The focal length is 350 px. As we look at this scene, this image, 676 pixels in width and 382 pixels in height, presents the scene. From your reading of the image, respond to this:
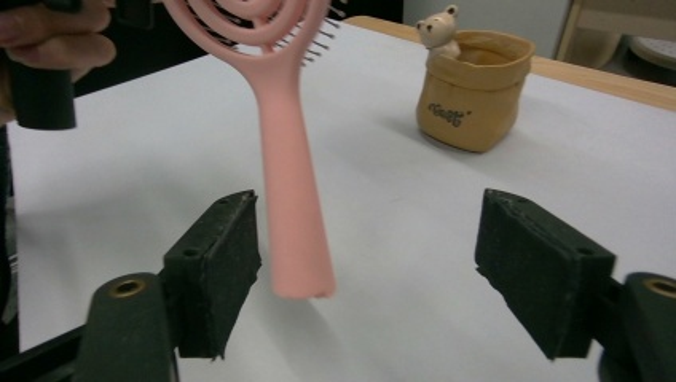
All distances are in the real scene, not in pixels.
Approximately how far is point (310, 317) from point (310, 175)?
0.09m

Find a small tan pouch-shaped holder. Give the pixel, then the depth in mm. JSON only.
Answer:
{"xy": [474, 88], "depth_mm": 254}

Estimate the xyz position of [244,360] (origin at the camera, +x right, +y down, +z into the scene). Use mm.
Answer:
(-49, 91, 184)

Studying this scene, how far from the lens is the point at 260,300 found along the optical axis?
8.31 inches

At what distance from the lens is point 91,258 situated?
0.25 metres

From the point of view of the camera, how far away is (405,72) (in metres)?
0.42

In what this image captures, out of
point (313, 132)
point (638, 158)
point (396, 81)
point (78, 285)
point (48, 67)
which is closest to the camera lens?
point (48, 67)

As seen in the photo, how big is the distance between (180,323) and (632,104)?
0.41 meters

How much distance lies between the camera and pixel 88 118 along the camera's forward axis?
0.43 meters

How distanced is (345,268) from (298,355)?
0.196ft

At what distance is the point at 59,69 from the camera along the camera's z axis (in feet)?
0.58

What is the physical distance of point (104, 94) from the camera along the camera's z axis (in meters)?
0.49

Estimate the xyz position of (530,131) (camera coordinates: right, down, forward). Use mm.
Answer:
(171, -53, 306)

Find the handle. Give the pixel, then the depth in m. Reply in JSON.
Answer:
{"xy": [294, 198], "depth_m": 0.147}

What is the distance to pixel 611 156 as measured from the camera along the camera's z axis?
269 mm

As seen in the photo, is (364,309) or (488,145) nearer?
(364,309)

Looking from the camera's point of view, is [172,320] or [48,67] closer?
[172,320]

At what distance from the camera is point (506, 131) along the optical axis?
0.945 ft

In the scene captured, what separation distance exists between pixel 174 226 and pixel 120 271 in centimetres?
4.7
